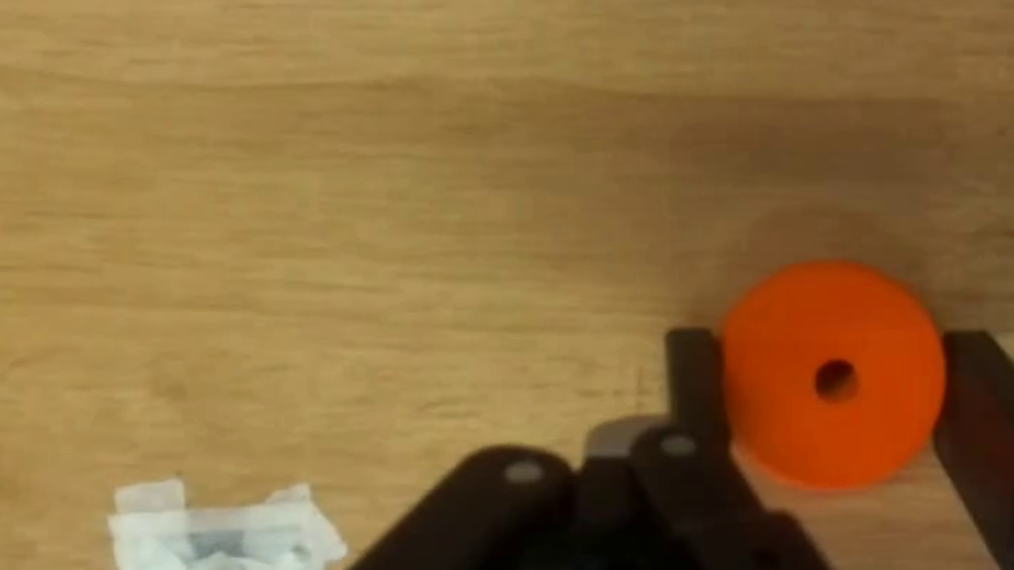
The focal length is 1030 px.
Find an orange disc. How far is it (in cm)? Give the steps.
Position in the image: (834, 343)
Opposite edges: (829, 262), (840, 489)
Apparent span = √((840 - 829)² + (489 - 262)²) = 227 px
Physical span ≈ 3.5 cm
Depth = focal length · physical span / apparent span = 1030 · 3.5 / 227 = 15.9 cm
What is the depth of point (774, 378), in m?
0.16
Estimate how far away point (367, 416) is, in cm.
17.9
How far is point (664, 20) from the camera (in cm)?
16.7
